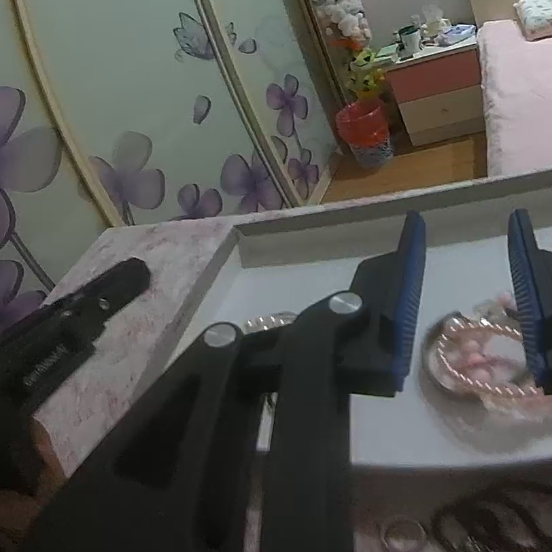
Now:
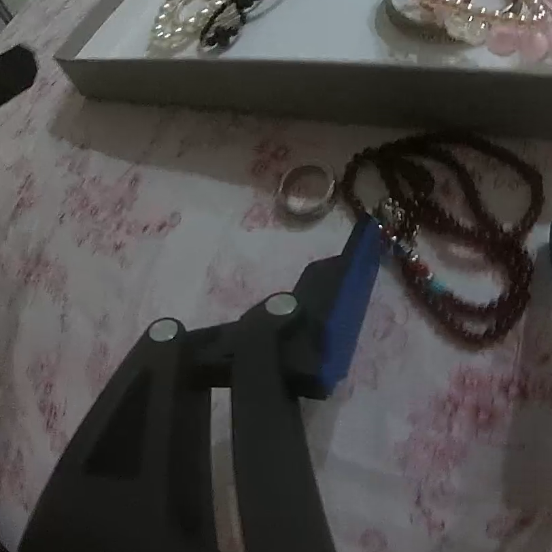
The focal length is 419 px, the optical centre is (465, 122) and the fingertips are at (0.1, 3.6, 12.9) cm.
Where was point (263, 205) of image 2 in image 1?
[372, 546]
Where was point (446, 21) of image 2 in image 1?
[482, 397]
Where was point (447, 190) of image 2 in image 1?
[510, 521]
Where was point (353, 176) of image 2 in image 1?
[439, 522]
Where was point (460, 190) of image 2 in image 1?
[521, 520]
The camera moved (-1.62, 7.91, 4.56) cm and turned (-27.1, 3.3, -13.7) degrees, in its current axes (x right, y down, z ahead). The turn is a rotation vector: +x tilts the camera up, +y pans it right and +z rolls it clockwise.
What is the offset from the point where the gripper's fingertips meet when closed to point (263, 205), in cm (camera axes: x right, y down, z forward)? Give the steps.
In image 1: (372, 546)
Lens distortion: too large to triangulate
Estimated depth ≈ 13.6 cm
Right of the camera ≈ -7.3 cm
Down from the camera ≈ 3.0 cm
Offset = (right, down, depth) - fingertips = (-7.3, 3.0, 13.6) - (0.1, 3.6, 12.9) = (-7.4, -0.6, 0.7) cm
Between the fingers? no
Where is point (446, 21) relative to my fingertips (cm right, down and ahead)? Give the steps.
In image 1: (482, 397)
Lens distortion: too large to triangulate
Estimated depth ≈ 16.8 cm
Right of the camera = (x - centre x) × depth / focal length = (446 - 465) × 16.8 / 419 = -0.8 cm
Down from the camera = (y - centre y) × depth / focal length = (21 - 122) × 16.8 / 419 = -4.0 cm
Offset = (right, down, depth) - fingertips = (-0.8, -4.0, 16.8) - (0.1, 3.6, 12.9) = (-0.9, -7.6, 3.9) cm
Between the fingers? no
